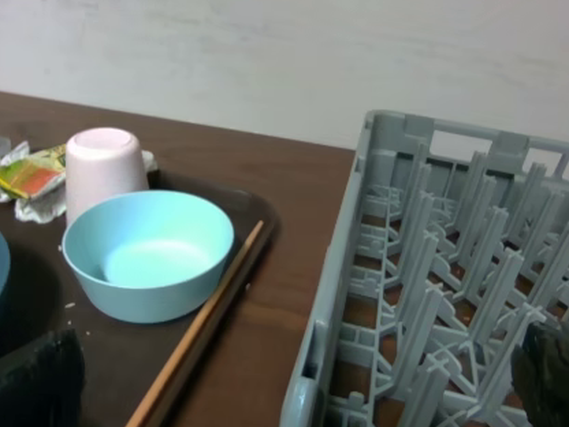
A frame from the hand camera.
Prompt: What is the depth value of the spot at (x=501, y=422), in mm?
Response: 253mm

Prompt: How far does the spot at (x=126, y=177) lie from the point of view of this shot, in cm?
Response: 35.9cm

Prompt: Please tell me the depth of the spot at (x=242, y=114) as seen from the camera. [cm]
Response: 62.1cm

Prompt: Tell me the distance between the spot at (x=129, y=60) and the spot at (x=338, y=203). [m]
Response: 0.365m

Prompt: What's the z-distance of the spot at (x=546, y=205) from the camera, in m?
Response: 0.400m

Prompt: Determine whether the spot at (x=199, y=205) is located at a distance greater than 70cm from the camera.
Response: no

